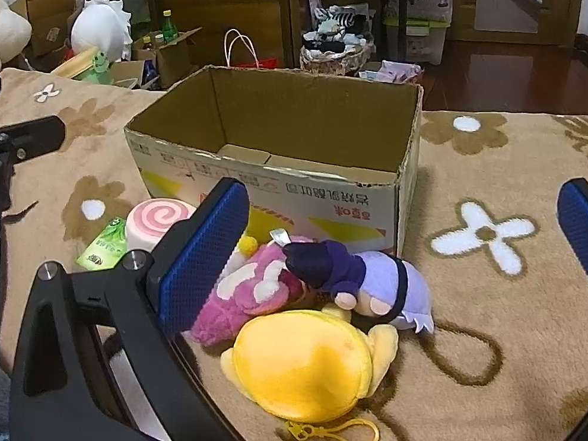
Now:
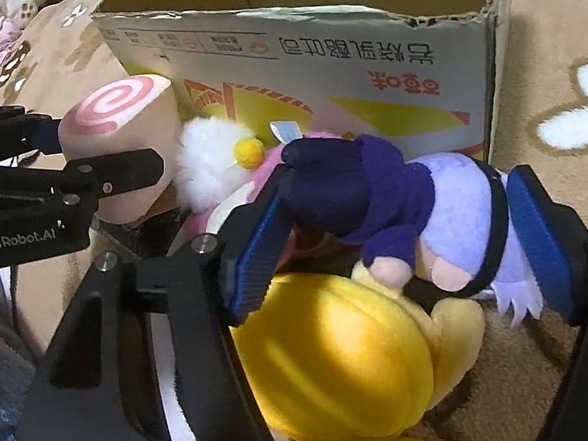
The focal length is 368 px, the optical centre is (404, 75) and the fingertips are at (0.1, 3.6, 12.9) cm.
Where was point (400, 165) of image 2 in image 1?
[347, 255]
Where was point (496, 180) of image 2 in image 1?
[400, 263]
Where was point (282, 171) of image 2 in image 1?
[276, 257]
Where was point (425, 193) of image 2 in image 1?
[361, 266]
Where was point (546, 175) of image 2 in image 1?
[434, 268]
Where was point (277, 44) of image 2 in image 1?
[283, 186]
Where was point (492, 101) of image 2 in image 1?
[398, 224]
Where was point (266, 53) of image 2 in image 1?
[274, 189]
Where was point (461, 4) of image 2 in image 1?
[383, 160]
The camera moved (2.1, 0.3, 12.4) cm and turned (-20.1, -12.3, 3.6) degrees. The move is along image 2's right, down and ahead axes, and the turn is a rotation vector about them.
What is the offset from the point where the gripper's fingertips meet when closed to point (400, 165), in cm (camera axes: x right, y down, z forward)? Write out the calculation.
In image 1: (347, 255)
Lens distortion: too large to triangulate
Depth ≈ 11.6 cm
Right of the camera = (x - centre x) * depth / focal length = (400 - 404) * 11.6 / 368 = -0.1 cm
Down from the camera = (y - centre y) * depth / focal length = (165 - 75) * 11.6 / 368 = 2.8 cm
Offset = (right, down, depth) - fingertips = (-0.1, 2.8, 11.6) - (0.1, 3.6, 12.9) = (-0.2, -0.8, -1.3) cm
If I closed now, would that point be between the fingertips? maybe
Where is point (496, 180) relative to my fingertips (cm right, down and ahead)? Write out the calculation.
In image 1: (400, 263)
Lens distortion: too large to triangulate
Depth ≈ 12.2 cm
Right of the camera ≈ 3.2 cm
Down from the camera ≈ 3.7 cm
Offset = (right, down, depth) - fingertips = (3.2, 3.7, 12.2) - (0.1, 3.6, 12.9) = (3.1, 0.1, -0.7) cm
If I closed now, would that point be between the fingertips? maybe
